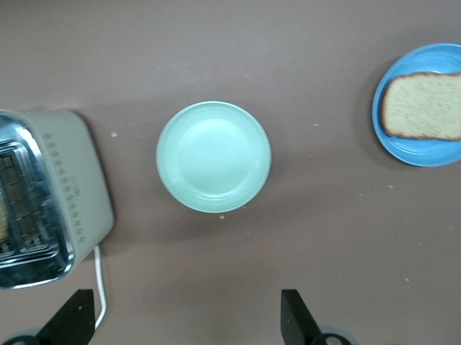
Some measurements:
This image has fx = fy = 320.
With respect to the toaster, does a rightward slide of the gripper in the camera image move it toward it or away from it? Away from it.
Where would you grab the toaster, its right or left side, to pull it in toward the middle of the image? Right.
